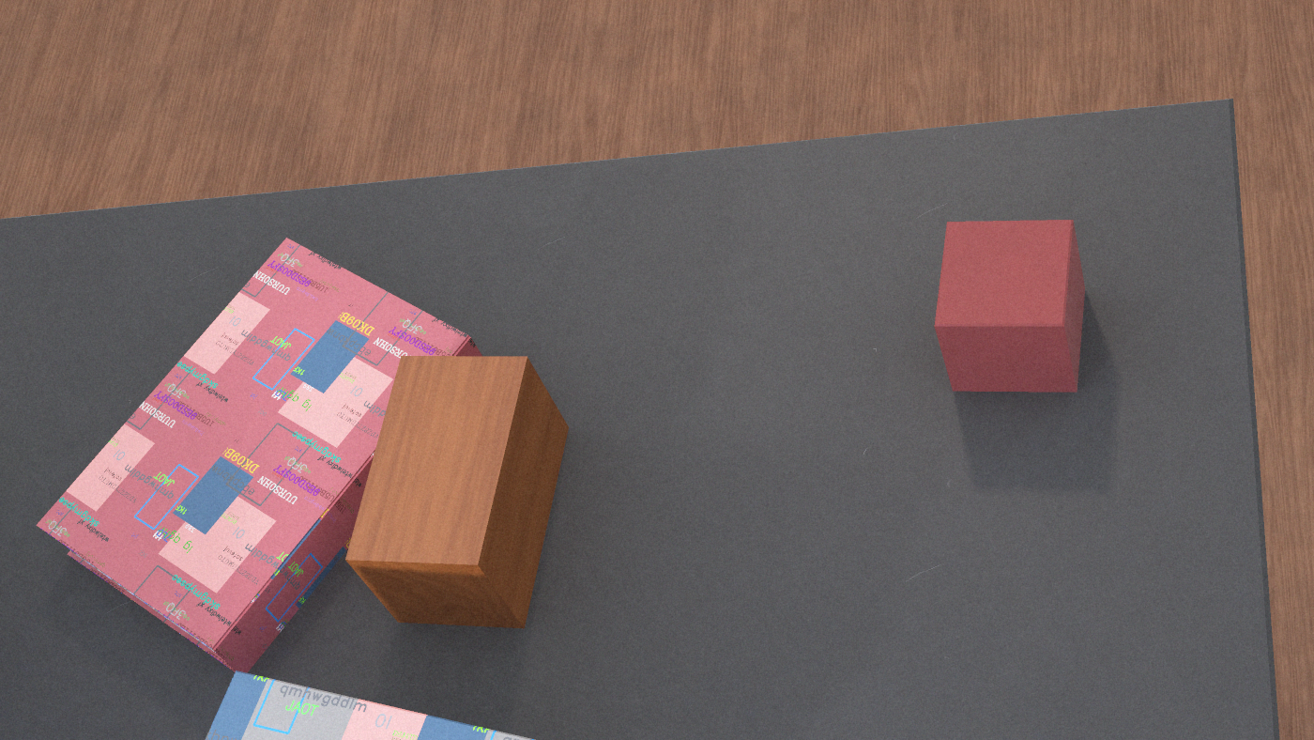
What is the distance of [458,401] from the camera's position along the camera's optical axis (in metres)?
0.870

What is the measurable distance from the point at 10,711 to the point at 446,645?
202mm

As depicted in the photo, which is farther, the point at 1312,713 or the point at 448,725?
the point at 1312,713

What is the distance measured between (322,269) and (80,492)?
0.148 metres

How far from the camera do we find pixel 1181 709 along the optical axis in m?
0.779

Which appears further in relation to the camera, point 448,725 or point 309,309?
point 309,309

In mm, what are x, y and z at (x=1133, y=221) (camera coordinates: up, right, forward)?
(64, 205, 900)

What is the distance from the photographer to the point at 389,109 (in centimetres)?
213.3

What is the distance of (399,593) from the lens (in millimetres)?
864

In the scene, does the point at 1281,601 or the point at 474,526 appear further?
the point at 1281,601

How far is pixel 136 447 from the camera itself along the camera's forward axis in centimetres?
94.1

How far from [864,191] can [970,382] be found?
12.1 cm

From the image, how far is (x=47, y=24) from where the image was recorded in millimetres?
2345

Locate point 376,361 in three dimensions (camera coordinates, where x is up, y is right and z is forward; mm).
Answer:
(4, -125, 931)

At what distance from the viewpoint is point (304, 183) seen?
2109 mm

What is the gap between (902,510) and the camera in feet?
2.805

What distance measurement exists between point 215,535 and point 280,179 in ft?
4.135

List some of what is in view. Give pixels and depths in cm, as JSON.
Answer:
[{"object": "cube", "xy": [1011, 305], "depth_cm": 83.2}, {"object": "book", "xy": [250, 455], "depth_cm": 92.2}]
